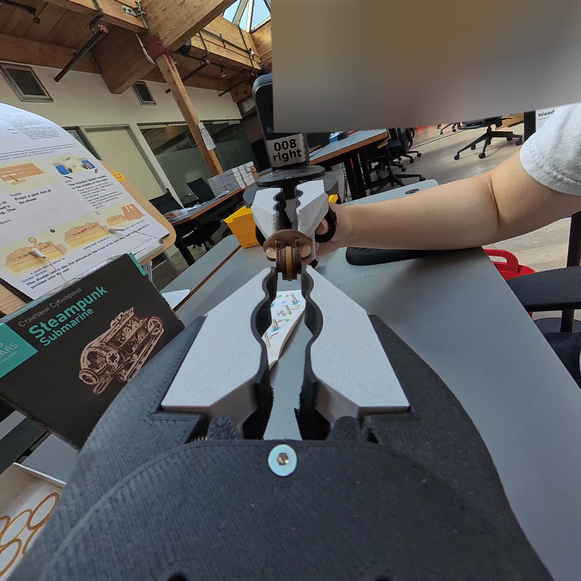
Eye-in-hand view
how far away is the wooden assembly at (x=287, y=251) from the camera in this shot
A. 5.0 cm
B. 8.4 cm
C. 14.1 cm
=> C
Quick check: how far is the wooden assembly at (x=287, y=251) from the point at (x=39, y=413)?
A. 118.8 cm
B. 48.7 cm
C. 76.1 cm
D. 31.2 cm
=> D
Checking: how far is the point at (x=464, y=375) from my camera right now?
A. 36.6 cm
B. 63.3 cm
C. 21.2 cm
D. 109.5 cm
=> C
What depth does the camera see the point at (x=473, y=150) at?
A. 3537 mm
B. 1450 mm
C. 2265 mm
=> A
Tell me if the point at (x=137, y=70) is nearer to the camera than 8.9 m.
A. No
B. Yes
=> B
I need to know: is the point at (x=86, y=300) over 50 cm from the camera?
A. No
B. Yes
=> A
